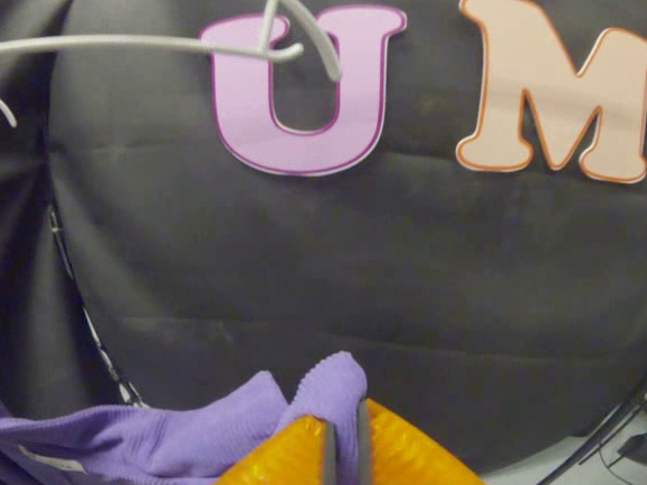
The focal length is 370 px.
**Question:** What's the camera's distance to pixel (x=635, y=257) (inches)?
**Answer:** 18.0 inches.

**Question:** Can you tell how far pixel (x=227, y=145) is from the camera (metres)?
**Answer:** Pixel (x=227, y=145) sits about 0.502 metres away.

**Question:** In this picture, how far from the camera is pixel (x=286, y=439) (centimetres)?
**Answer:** Depth: 10.3 centimetres.

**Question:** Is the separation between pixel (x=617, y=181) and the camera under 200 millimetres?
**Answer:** no

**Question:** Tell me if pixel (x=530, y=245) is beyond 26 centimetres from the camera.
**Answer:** yes

